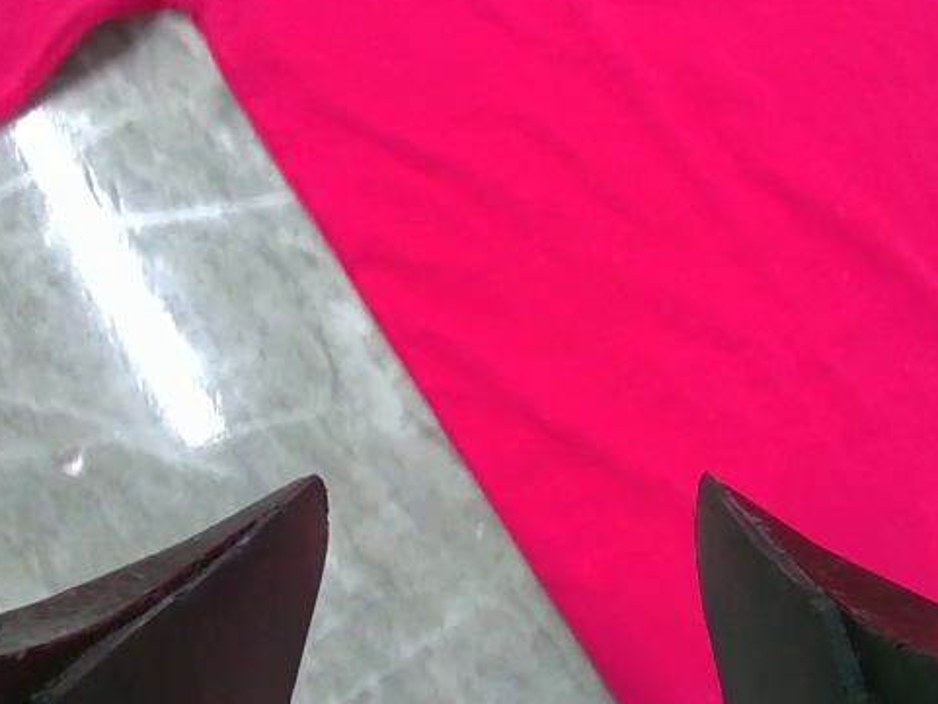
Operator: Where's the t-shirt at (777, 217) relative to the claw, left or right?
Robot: right
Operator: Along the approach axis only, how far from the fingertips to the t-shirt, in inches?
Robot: 5.8 inches
